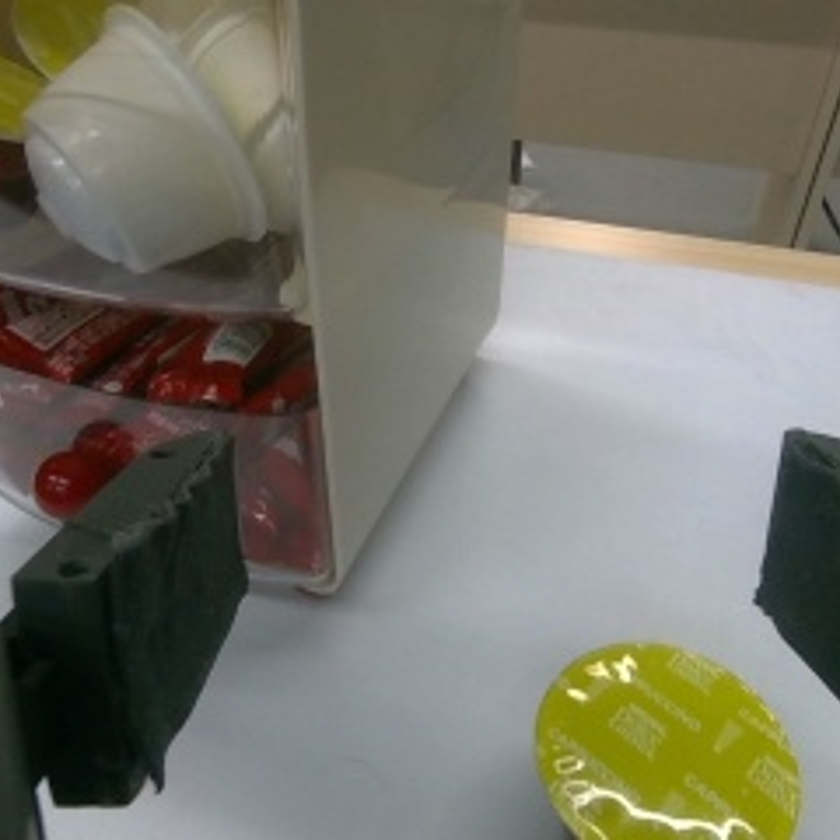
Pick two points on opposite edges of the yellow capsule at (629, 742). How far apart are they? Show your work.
Real span ≈ 5.2 cm
Edges: (537, 742), (789, 742)
Apparent span = 789 − 537 = 252 px
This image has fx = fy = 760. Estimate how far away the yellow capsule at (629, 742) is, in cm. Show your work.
Distance from the camera = focal length × real span / apparent span = 760 × 5.2 / 252 = 15.7 cm
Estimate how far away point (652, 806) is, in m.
0.146
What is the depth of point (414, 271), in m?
0.207
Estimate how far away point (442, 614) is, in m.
0.227
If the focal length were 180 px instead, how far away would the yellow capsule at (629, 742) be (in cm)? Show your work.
Distance from the camera = focal length × real span / apparent span = 180 × 5.2 / 252 = 3.7 cm
